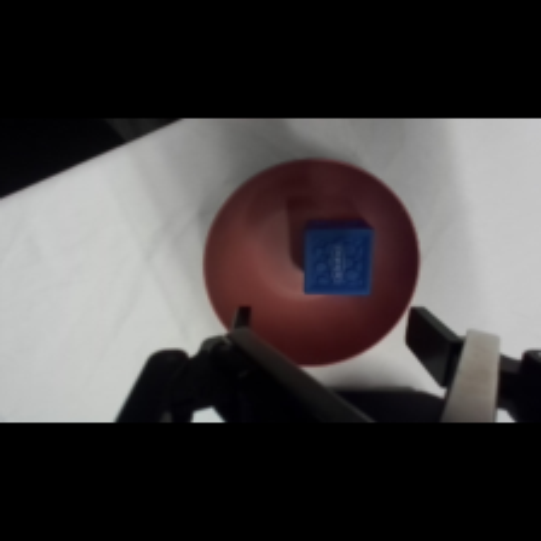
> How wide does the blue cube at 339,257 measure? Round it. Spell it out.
Two inches
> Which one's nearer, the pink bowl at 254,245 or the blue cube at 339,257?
The blue cube
